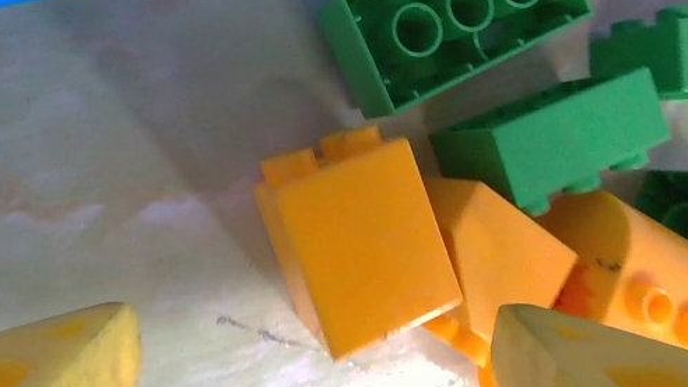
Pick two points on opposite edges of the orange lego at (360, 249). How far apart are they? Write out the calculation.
Real span ≈ 4.4 cm
Edges: (321, 140), (390, 332)
Span in pixels = √((390 − 321)² + (332 − 140)²) = 204 px
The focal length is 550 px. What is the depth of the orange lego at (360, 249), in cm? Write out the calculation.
Distance = focal length × real span ÷ span in pixels = 550 × 4.4 ÷ 204 = 11.9 cm
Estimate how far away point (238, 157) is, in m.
0.140
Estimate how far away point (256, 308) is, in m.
0.140
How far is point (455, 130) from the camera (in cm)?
14.4
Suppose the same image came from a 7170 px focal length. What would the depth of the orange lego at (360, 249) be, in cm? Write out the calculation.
Distance = focal length × real span ÷ span in pixels = 7170 × 4.4 ÷ 204 = 154.6 cm
